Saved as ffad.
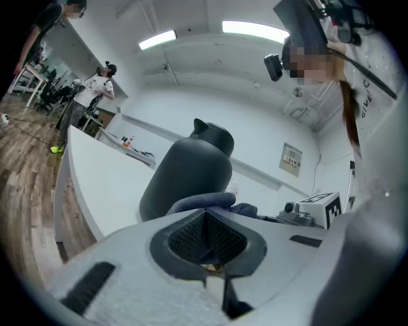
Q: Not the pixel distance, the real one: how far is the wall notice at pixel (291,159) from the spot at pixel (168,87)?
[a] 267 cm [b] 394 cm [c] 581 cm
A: b
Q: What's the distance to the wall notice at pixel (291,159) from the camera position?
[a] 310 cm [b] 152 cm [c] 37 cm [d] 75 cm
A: b
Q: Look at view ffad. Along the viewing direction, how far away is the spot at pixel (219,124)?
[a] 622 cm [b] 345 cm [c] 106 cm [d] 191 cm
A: d
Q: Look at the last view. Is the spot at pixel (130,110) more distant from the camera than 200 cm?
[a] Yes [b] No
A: a
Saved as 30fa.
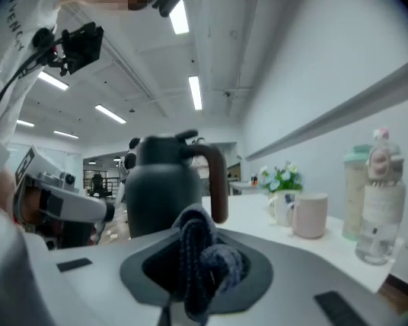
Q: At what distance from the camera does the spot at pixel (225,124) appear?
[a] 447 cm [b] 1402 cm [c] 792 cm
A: a
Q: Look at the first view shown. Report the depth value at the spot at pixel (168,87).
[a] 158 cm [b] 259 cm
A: b
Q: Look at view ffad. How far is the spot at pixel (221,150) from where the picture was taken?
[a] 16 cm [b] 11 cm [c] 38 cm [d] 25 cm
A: a
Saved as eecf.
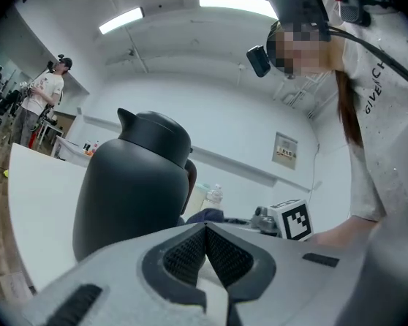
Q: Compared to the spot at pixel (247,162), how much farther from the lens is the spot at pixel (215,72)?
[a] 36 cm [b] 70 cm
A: a
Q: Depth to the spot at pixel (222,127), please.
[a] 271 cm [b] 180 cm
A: b
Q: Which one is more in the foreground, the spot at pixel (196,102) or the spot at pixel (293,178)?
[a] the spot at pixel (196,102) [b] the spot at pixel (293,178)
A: b
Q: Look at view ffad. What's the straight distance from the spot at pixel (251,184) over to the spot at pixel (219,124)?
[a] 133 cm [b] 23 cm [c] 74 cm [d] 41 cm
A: a
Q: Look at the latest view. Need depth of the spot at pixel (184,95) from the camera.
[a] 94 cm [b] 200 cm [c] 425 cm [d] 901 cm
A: b
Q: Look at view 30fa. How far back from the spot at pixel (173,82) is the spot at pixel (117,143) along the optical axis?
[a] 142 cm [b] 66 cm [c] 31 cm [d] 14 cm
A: a
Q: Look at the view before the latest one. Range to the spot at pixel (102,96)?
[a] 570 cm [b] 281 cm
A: b
